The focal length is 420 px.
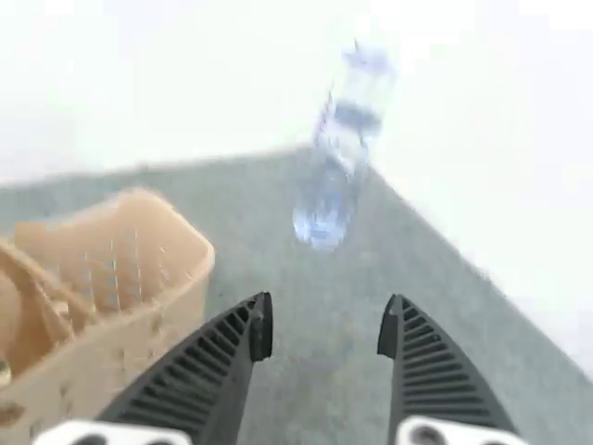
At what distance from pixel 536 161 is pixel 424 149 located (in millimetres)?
155

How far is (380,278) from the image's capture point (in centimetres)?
45.8

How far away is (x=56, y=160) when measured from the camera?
49.1cm

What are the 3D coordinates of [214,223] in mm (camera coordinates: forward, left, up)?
(468, 102, -1)

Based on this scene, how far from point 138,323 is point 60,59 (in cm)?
35.2

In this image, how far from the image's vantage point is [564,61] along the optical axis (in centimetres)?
41.8

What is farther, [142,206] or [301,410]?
[301,410]

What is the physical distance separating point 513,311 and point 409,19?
39.6 cm

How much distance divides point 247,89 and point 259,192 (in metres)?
0.150

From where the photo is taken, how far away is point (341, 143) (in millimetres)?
443

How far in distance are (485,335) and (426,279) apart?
81mm

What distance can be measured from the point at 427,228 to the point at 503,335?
16.0 cm

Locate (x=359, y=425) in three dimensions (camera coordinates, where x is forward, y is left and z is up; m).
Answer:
(0.332, -0.043, -0.160)

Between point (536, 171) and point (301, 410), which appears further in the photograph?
point (536, 171)

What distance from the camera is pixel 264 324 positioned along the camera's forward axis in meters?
0.120

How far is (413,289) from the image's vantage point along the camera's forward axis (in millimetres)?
456

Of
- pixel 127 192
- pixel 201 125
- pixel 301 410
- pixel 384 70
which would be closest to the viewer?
pixel 301 410

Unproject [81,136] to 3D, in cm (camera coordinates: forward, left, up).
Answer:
(49.2, 26.3, 10.1)

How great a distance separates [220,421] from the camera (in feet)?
0.279

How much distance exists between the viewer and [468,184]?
0.537 meters

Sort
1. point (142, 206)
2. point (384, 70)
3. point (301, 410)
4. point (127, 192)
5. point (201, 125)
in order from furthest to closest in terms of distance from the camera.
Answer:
point (201, 125) > point (127, 192) > point (384, 70) > point (301, 410) > point (142, 206)

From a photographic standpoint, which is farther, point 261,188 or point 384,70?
point 261,188

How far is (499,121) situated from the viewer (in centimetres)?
48.5
